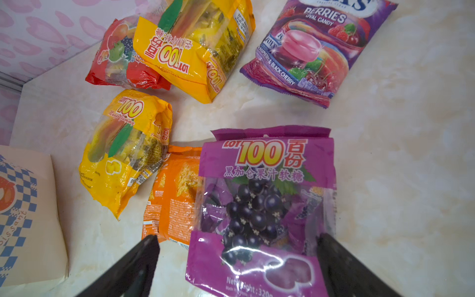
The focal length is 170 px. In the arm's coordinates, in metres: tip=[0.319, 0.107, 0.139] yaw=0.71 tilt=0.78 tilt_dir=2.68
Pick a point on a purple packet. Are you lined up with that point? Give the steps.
Purple packet: at (259, 213)
Where the gripper would land if lowered vertically: (252, 230)
Offset right in the image: about 0.007 m
Offset up in the image: about 0.011 m
Image right, in the arm's axes = (cos(yaw), sin(yaw)) = (cos(0.71), sin(0.71)) = (0.758, 0.652)
Image up, in the arm's axes = (-sin(yaw), cos(yaw)) = (-0.652, 0.758)
Move = offset right * image right + offset up * image up = 0.007 * (0.758, 0.652) + 0.011 * (-0.652, 0.758) = (-0.002, 0.013) m
New position = tip + move = (0.319, 0.107) + (-0.002, 0.013) = (0.317, 0.120) m
Distance to move = sqrt((-0.002)^2 + 0.013^2) = 0.013 m
Lined up (within 0.02 m)? 0.013 < 0.02, so yes
